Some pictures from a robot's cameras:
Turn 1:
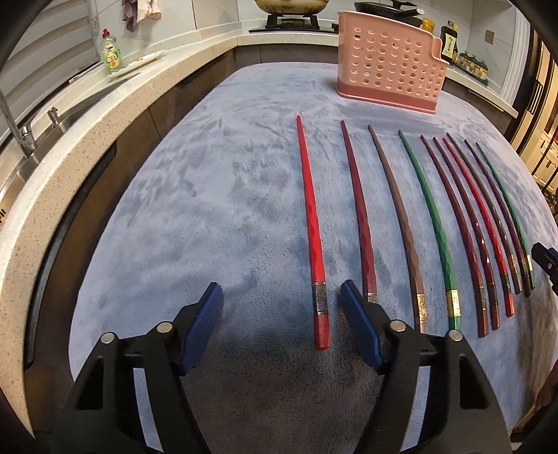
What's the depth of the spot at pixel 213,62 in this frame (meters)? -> 0.422 m
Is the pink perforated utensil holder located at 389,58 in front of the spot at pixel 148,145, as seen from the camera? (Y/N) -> Y
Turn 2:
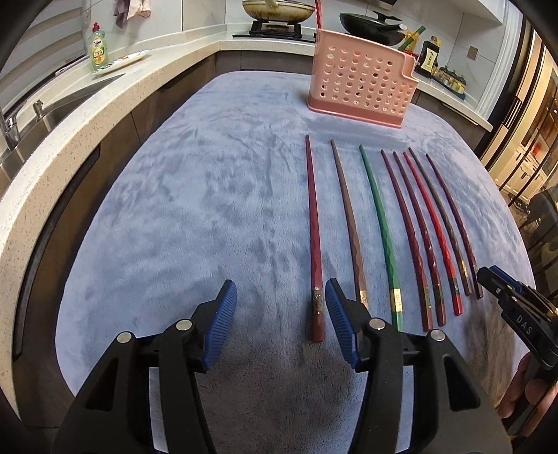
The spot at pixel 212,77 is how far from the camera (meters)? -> 0.597 m
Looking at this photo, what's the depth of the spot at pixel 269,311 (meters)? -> 0.143 m
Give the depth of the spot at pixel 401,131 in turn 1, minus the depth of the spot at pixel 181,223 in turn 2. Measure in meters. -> 0.042 m
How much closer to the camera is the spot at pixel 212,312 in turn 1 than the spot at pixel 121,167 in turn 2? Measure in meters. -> 0.179 m
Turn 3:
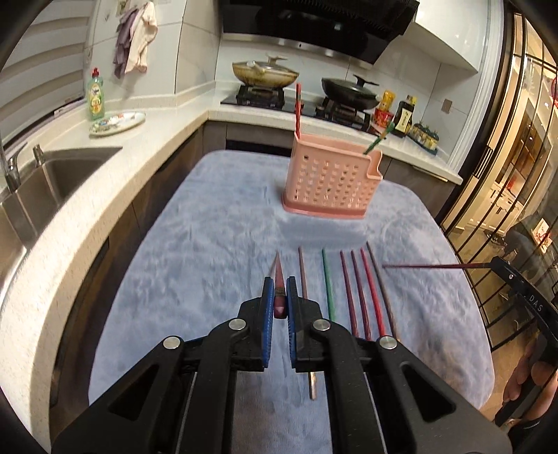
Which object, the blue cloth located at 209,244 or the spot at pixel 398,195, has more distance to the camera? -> the spot at pixel 398,195
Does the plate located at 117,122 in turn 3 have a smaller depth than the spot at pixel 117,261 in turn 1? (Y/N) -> N
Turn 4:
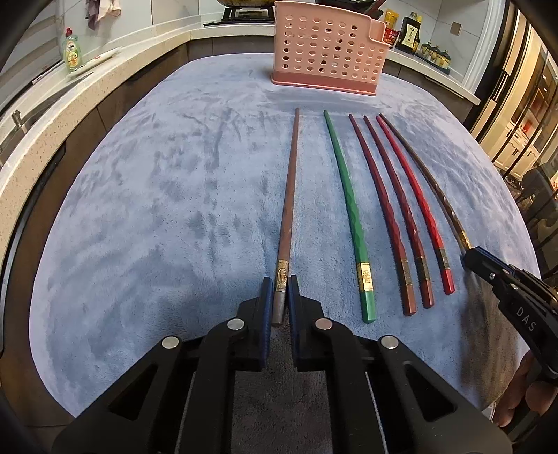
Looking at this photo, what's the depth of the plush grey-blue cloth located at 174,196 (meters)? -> 0.157 m
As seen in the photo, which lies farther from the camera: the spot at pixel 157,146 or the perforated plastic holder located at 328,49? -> the perforated plastic holder located at 328,49
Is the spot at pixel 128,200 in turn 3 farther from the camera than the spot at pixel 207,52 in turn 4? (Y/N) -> N
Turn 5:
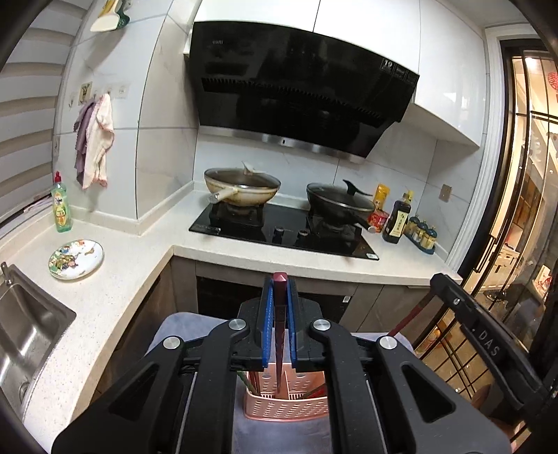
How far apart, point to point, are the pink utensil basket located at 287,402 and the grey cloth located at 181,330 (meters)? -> 0.327 m
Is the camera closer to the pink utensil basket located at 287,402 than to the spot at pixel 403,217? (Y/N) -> Y
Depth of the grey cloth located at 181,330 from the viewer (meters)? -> 0.437 m
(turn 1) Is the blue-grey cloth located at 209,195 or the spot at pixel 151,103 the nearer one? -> the blue-grey cloth located at 209,195
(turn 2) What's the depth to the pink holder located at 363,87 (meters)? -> 0.273 m
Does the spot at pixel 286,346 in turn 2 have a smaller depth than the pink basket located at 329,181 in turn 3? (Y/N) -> Y
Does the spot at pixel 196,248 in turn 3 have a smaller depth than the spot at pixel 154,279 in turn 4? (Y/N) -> N
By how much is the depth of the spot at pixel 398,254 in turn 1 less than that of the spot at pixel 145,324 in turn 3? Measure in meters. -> 0.079 m
